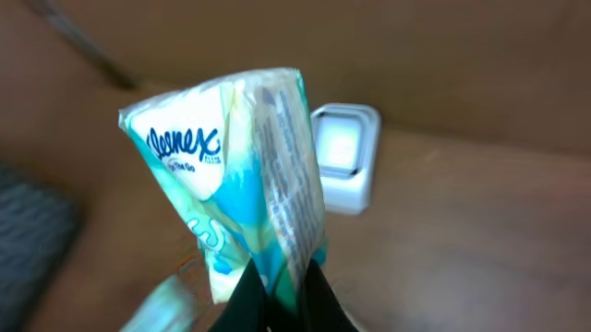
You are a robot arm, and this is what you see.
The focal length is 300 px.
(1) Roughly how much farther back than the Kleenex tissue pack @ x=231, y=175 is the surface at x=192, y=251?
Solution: 37.5 centimetres.
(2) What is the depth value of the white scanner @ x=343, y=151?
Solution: 37.2 centimetres.
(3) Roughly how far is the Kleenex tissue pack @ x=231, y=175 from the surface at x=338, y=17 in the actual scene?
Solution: 30.3 centimetres.
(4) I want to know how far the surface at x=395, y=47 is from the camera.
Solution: 32.6 centimetres.
